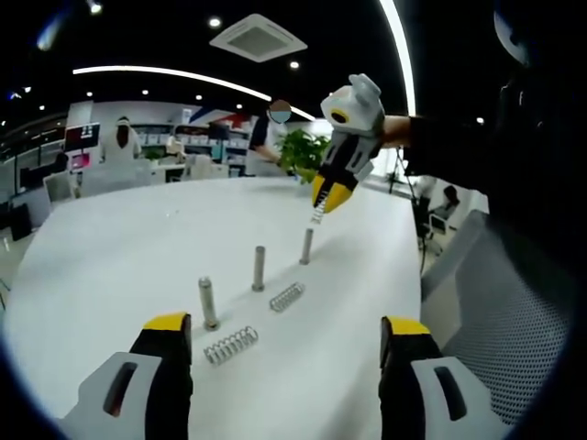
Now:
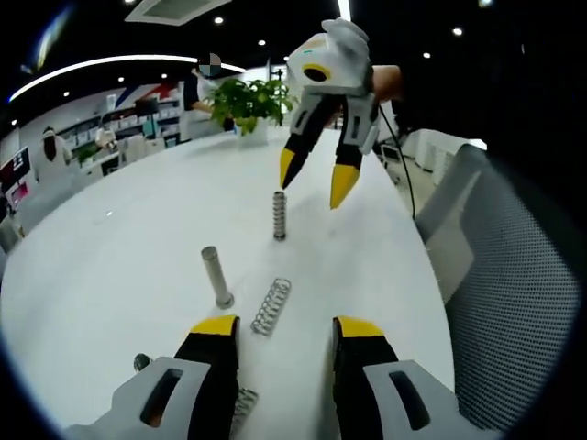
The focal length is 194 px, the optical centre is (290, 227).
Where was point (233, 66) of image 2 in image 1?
[304, 112]
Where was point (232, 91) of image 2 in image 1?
[299, 142]
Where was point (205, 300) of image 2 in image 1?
[241, 283]
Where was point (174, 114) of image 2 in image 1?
[243, 146]
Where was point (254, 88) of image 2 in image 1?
[318, 143]
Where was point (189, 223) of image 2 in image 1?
[243, 238]
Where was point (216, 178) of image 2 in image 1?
[271, 214]
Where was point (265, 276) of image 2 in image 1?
[287, 282]
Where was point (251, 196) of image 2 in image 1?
[295, 233]
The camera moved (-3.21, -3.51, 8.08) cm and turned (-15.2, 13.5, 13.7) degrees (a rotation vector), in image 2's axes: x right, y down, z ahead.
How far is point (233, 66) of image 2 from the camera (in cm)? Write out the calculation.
In image 1: (304, 112)
Lens distortion: too large to triangulate
Depth by eye ≈ 397.4 cm
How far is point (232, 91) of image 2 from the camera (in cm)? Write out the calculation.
In image 1: (299, 142)
Lens distortion: too large to triangulate
Depth by eye ≈ 62.9 cm
